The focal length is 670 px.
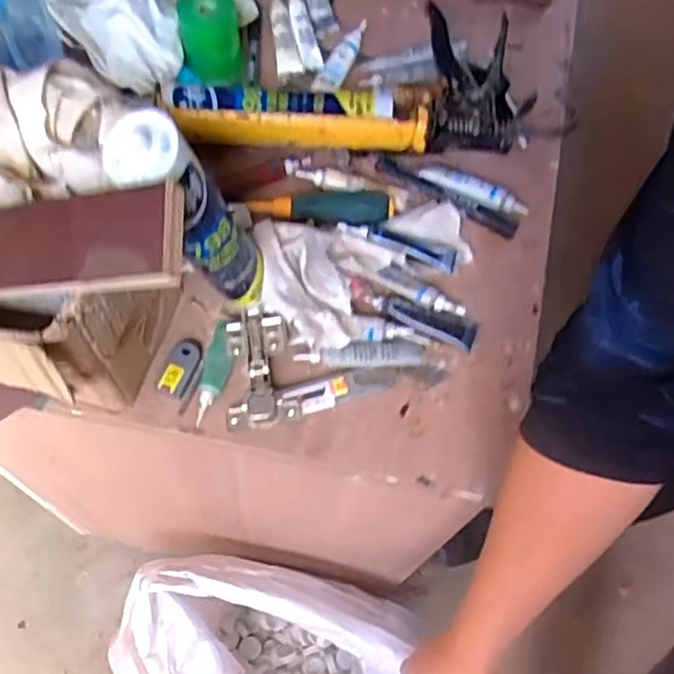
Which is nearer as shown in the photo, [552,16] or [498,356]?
[498,356]

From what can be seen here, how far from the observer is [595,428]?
1.250ft

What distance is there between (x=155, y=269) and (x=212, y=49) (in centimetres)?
39.1

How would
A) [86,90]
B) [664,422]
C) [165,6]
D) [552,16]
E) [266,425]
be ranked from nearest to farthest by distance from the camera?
[664,422] → [86,90] → [266,425] → [165,6] → [552,16]

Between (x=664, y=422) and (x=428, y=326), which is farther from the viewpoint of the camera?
(x=428, y=326)

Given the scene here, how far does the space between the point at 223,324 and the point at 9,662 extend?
40.95 inches

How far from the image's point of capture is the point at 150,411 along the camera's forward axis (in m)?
0.536

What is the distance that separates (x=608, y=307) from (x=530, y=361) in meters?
0.240

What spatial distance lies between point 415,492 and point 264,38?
46.9 centimetres

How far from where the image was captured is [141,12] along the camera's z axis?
2.105ft

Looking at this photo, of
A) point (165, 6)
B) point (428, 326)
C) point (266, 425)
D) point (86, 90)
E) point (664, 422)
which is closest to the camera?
point (664, 422)

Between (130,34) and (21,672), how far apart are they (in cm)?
113.9

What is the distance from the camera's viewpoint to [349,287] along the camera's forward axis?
576 millimetres

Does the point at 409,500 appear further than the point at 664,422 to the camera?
Yes

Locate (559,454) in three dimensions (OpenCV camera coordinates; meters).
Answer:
(0.125, 0.070, 0.385)

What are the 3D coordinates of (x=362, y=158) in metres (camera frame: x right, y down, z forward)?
(0.020, -0.156, 0.669)

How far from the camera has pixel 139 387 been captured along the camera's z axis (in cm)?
53.8

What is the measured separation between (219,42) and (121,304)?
1.144 ft

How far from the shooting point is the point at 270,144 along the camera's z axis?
0.646 meters

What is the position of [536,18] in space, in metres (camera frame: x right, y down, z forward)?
(0.198, -0.311, 0.788)

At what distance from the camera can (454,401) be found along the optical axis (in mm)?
565

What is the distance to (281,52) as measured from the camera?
705 mm

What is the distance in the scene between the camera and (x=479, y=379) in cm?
58.4
